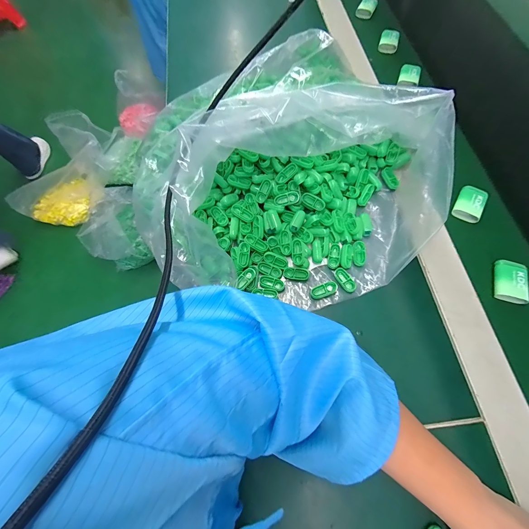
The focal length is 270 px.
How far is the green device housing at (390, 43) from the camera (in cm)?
54.0
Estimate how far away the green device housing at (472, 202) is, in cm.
38.2
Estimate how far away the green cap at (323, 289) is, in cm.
33.8
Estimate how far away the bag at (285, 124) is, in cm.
32.0
